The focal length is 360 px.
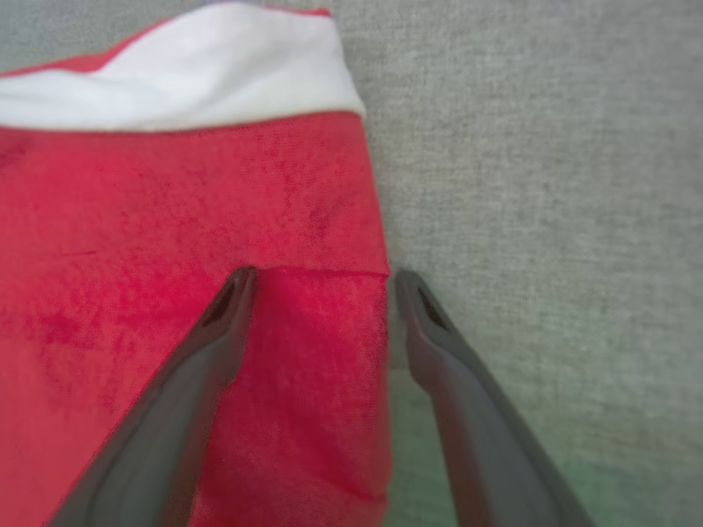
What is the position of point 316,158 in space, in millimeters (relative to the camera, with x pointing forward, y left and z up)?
(100, 10, 30)

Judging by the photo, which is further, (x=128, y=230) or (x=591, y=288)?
(x=128, y=230)

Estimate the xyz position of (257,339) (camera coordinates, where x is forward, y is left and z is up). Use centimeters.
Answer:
(10.3, 2.7, -2.2)

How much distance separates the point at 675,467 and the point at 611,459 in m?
0.014

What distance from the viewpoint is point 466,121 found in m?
0.094

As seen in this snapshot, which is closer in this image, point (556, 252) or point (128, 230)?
point (556, 252)

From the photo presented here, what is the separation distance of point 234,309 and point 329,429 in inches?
1.60

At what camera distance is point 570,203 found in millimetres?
89

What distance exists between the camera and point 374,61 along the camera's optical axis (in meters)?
0.101

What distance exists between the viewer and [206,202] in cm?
10.8

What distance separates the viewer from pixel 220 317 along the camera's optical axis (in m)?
0.086

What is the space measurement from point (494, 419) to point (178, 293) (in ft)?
0.306

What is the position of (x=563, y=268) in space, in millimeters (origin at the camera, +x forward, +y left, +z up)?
(89, -51, -1)

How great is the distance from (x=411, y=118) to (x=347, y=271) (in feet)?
0.147

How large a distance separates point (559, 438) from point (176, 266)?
0.376ft

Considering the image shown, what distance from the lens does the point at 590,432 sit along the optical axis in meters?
0.086

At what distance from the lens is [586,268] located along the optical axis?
88mm

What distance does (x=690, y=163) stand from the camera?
0.085m

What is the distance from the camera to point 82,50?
126 millimetres

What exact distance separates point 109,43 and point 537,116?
5.78 inches
